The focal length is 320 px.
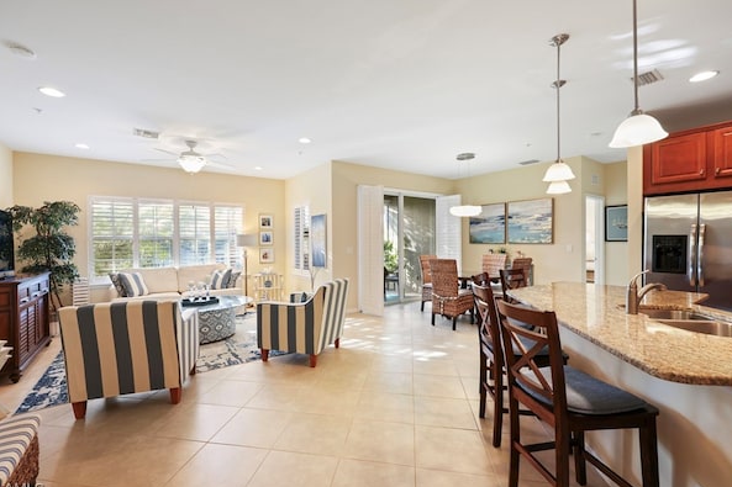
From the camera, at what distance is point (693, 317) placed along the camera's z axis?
79.1 inches

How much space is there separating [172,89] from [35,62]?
0.93 meters

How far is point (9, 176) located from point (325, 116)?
16.3 ft

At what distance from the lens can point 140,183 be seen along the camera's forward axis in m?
5.71

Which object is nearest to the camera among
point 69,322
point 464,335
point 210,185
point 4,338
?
point 69,322

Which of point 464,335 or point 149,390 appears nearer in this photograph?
point 149,390

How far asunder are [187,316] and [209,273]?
327 cm

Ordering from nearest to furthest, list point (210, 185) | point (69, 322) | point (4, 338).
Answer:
point (69, 322)
point (4, 338)
point (210, 185)

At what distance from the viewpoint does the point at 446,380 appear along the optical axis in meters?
3.13

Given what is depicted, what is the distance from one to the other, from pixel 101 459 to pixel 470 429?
7.92 feet

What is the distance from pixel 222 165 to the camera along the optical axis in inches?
201

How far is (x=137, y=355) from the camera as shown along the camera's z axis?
2.48 m

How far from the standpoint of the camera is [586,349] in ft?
6.89

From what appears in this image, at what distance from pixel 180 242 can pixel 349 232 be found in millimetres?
3294

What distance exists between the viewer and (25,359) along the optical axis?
10.5 feet

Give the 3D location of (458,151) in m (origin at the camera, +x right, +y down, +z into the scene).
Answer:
(1.46, -1.48, 5.20)

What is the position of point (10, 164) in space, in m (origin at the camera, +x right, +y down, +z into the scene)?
(-5.35, -1.19, 4.65)

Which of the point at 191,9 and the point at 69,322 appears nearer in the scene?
the point at 191,9

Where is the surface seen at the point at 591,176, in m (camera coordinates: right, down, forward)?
(3.98, -1.18, 5.86)

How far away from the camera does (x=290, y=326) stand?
3.46 metres

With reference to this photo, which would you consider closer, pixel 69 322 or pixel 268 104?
pixel 69 322

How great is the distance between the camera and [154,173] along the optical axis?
19.2 feet

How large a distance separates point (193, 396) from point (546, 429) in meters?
2.80
